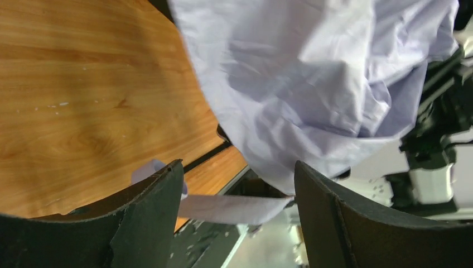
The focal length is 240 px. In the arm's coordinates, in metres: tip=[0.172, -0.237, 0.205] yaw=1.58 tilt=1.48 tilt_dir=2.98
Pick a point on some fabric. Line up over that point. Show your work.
Fabric: pixel (310, 65)
Going straight down, the gripper lands at: (57, 198)
Error right in the picture ≈ -0.020 m, ignoring height (the point only appears right of the landing spot because of the viewpoint)
Error up in the picture ≈ 0.041 m
Picture right, in the arm's axes = (cos(yaw), sin(yaw)) = (cos(1.58), sin(1.58)) = (-0.009, 1.000)
Picture up, in the arm's axes = (-sin(yaw), cos(yaw)) = (-1.000, -0.009)
Move = error right × picture right + error up × picture up = -0.020 × (-0.009, 1.000) + 0.041 × (-1.000, -0.009) = (-0.041, -0.020) m
New position = tip + move = (0.172, -0.237) + (-0.041, -0.020) = (0.131, -0.257) m
Length of the move = √((-0.041)² + (-0.020)²) = 0.046 m
Lined up before the move (within 0.02 m)? 0.046 ≥ 0.02, so no
